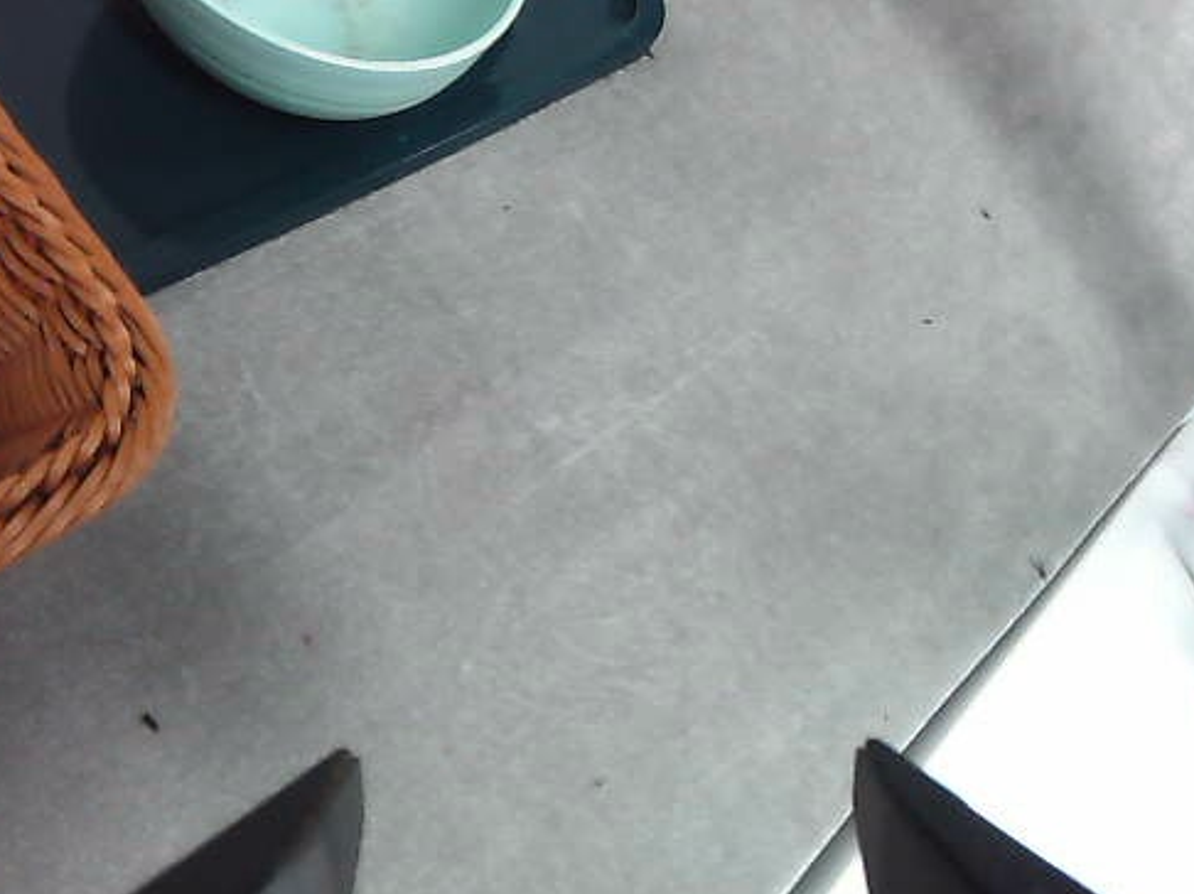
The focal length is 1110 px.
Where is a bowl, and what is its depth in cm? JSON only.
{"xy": [330, 18], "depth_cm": 36.5}
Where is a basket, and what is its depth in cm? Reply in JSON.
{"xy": [18, 374], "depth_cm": 25.6}
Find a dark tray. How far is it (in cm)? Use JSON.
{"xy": [187, 175], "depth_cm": 32.4}
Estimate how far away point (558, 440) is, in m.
0.355
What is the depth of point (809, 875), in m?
0.348
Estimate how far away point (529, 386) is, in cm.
35.7
